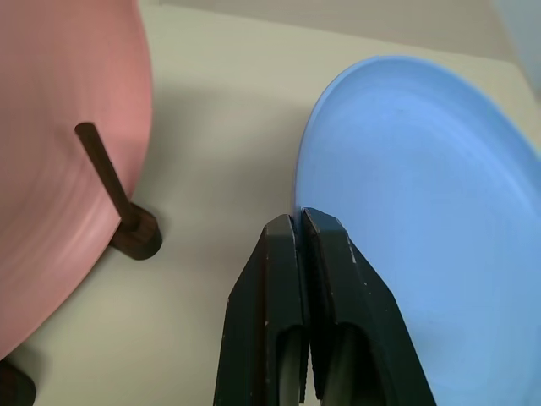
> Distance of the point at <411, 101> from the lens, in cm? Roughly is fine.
~18 cm
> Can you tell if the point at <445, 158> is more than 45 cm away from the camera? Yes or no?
no
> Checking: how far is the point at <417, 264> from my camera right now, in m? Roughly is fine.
~0.14 m
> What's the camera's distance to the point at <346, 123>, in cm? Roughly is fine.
~14 cm
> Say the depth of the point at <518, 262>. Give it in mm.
~173 mm
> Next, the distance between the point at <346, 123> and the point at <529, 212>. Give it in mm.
~136 mm
